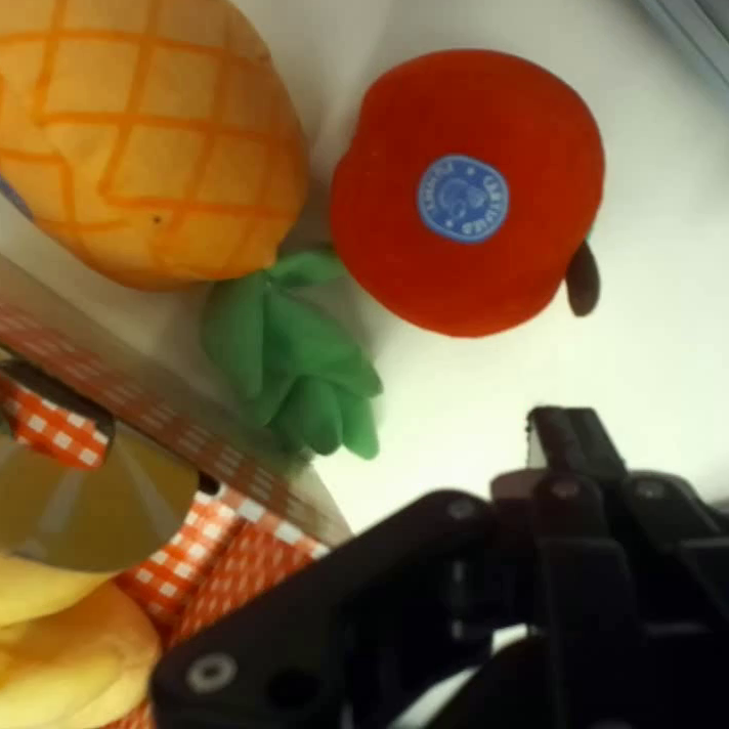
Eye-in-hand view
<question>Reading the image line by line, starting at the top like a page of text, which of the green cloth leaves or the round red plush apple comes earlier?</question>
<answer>the round red plush apple</answer>
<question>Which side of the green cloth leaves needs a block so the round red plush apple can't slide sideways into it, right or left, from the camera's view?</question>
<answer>right</answer>
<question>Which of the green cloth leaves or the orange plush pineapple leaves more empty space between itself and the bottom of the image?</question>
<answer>the orange plush pineapple</answer>
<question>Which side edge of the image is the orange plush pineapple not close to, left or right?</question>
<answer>right</answer>
